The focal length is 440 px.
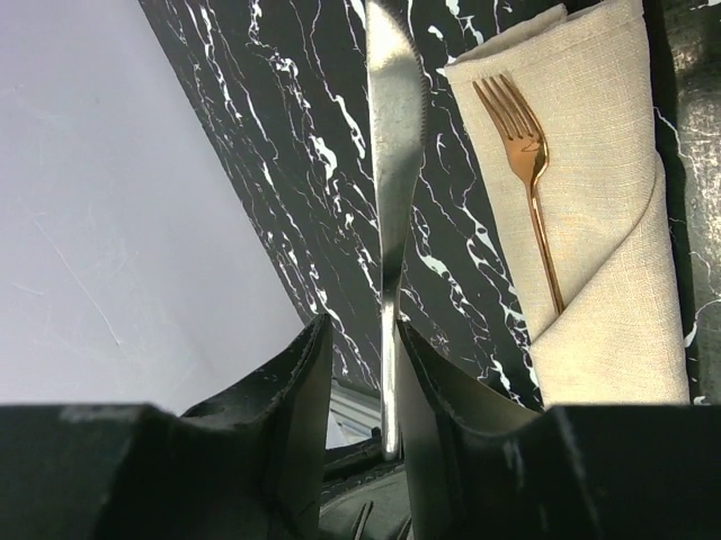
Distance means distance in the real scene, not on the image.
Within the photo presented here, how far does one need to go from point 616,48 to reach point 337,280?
0.362m

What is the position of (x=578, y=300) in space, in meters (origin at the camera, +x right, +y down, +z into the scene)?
(0.116, 0.014, 0.239)

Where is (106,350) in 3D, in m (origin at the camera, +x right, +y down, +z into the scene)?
(-0.328, 0.096, 0.554)

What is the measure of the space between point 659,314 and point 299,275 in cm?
42.2

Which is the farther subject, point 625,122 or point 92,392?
point 92,392

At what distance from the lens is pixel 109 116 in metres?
0.554

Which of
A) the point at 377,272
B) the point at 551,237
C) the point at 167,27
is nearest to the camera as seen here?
the point at 551,237

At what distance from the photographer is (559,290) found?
25.9 centimetres

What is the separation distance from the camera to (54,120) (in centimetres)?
52.2

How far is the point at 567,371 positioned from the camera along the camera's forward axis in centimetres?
28.2

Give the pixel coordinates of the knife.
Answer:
[391, 169]

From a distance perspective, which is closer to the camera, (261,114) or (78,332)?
(261,114)

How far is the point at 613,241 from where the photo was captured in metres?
0.212

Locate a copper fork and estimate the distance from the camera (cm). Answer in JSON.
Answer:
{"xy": [527, 180], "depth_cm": 23.9}

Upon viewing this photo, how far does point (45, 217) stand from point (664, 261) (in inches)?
24.00

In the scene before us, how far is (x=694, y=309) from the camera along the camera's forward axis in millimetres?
224

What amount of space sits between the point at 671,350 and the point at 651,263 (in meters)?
0.053

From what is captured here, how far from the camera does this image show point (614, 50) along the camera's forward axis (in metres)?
0.175

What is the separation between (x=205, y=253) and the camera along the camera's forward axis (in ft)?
2.033
